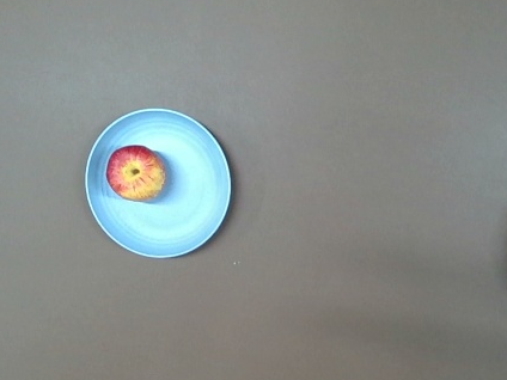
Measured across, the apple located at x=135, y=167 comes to 7 cm.
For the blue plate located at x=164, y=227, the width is 20 cm.
